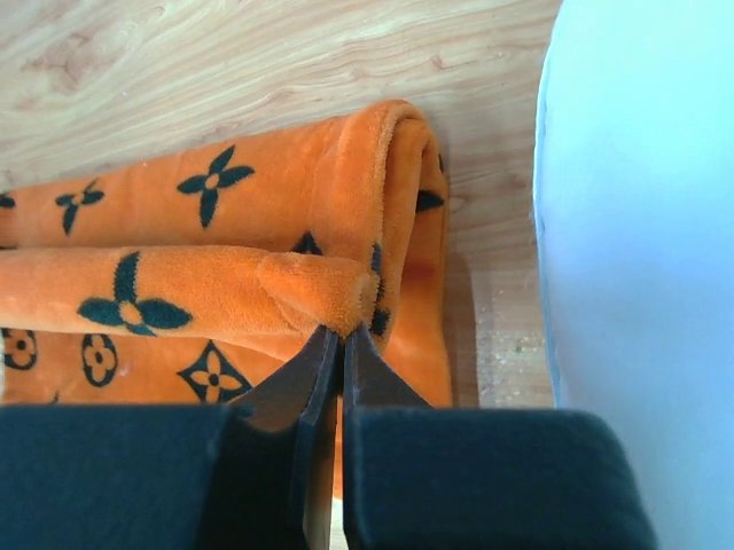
Is the gap between the camera and the surface at x=158, y=201 smaller than 20 cm? Answer in JSON. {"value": false}
Is the gap between the camera and the surface at x=507, y=313 smaller than 11 cm? Answer in JSON. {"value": false}
Is the gap between the camera and the surface at x=610, y=380 smaller than 40 cm? Answer in JSON. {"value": true}
Is the gap between the camera and the surface at x=364, y=28 smaller than 64 cm? Answer in JSON. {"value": true}
Is the gap between the camera and the surface at x=529, y=144 smaller than 40 cm? Answer in JSON. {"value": true}
